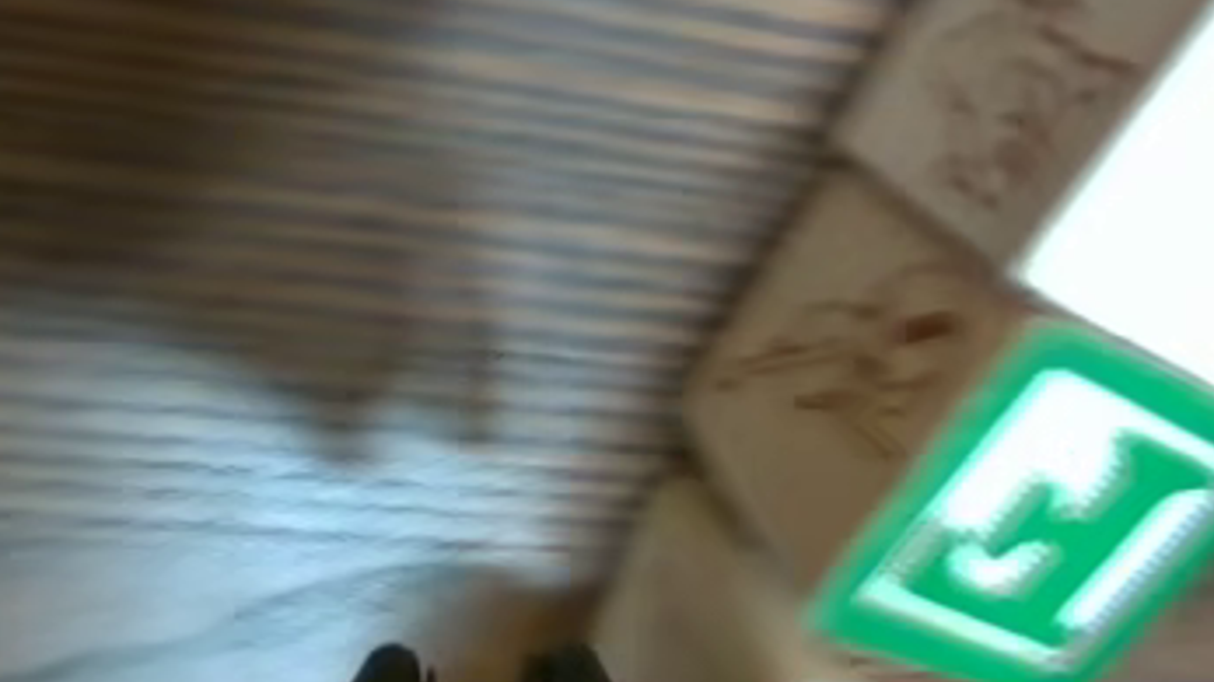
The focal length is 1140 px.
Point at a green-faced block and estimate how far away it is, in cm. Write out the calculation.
Pixel: (1100, 470)
Edge pixels: (932, 668), (1181, 379)
Apparent size = sqrt((1181 - 932)^2 + (668 - 379)^2) = 381 px
Real size ≈ 2.9 cm
Distance = focal length * real size / apparent size = 1140 * 2.9 / 381 = 8.7 cm
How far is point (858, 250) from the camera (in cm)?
9.6
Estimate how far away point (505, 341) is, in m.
0.107
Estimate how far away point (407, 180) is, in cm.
9.8
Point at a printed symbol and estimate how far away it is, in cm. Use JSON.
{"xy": [1023, 78], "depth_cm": 8.2}
